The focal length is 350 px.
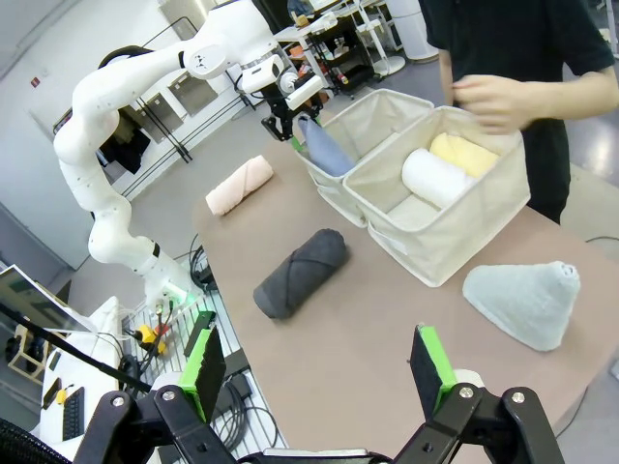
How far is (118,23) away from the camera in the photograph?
3085 millimetres

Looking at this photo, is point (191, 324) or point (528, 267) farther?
point (191, 324)

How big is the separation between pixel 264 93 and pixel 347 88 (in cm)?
273.5

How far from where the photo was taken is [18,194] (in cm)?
336.9

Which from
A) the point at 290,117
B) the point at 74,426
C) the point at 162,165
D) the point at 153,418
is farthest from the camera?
the point at 162,165

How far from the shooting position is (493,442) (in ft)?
0.278

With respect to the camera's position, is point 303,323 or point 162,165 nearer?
point 303,323

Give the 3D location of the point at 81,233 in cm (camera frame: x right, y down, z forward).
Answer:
(-306.8, -9.3, 403.6)

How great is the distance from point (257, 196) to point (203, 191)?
2.442m

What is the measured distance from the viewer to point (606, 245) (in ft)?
3.934

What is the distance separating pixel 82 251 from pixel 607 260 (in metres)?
5.191

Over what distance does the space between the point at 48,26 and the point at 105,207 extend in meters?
3.818

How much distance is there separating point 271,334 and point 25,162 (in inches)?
175.29

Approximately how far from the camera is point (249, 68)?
0.600 metres

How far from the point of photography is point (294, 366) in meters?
0.605

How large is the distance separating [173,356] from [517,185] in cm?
101.5

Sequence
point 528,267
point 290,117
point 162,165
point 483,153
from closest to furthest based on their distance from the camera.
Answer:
point 528,267 < point 483,153 < point 290,117 < point 162,165

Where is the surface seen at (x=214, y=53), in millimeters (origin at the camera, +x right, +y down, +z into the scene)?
(-175, -342, 565)

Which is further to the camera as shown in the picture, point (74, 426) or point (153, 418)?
point (74, 426)

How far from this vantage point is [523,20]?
438 millimetres

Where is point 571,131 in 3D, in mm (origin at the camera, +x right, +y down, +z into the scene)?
(1609, -668, 1664)

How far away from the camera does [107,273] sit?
3.445m

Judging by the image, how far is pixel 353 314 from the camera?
0.618m
